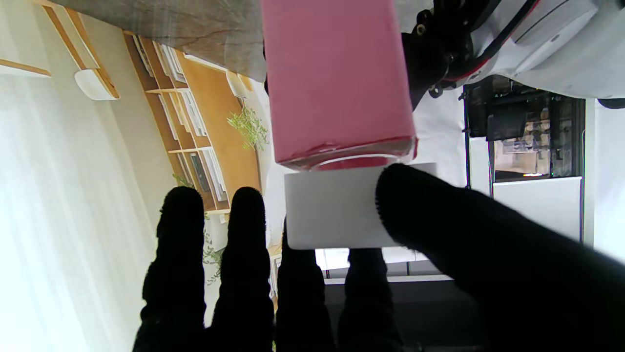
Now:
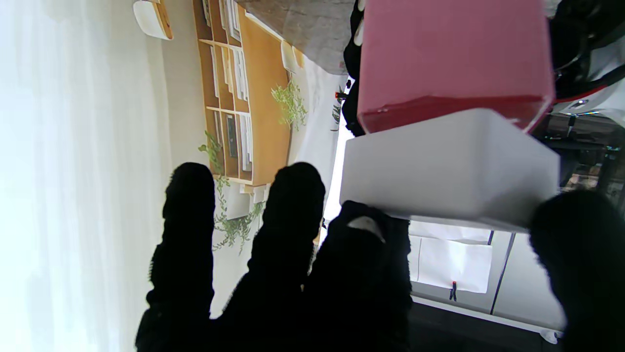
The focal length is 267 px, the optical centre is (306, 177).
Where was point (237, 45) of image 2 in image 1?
[184, 87]
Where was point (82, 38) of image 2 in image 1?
[33, 119]
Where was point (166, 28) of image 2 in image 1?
[111, 89]
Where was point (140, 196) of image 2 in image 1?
[124, 251]
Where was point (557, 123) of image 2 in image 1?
[500, 81]
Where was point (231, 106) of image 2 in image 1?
[192, 145]
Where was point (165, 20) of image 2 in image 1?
[109, 82]
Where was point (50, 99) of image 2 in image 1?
[15, 183]
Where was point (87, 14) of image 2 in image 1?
[32, 96]
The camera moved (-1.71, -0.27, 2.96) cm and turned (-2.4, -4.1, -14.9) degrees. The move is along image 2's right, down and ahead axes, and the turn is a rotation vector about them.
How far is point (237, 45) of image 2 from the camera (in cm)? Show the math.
In image 1: (184, 87)
Lens distortion: small
Without the rotation = (184, 87) rotated by (2.4, 4.1, 14.9) degrees = (232, 51)
Disparity in y = 51 - 45 = 6 px, too small to triangulate
Estimated depth ~ 51.0 cm
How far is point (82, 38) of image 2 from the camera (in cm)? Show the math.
In image 1: (33, 119)
Lens distortion: small
Without the rotation = (33, 119) rotated by (2.4, 4.1, 14.9) degrees = (89, 49)
Disparity in y = 49 - 38 = 11 px
Pixels from centre = 49 - 177 = -128 px
Depth = (focal length * move down - pixels from centre * move ahead) / disparity = (267 * (-0.27) - (-128) * 2.96) / 11 = (-72.09 - (-378.88)) / 11 = 306.79 / 11 = 27.9 cm
